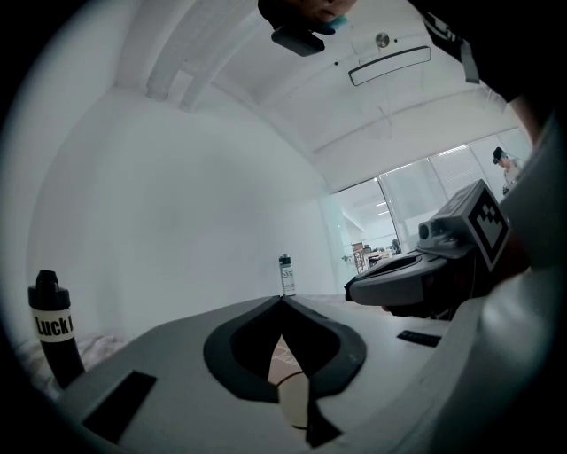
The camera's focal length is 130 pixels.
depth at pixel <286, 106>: 1.597 metres
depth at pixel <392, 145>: 1.909 metres
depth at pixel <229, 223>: 0.631 metres
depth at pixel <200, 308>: 0.415 metres
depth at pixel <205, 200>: 0.556 metres
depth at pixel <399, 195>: 2.121 metres
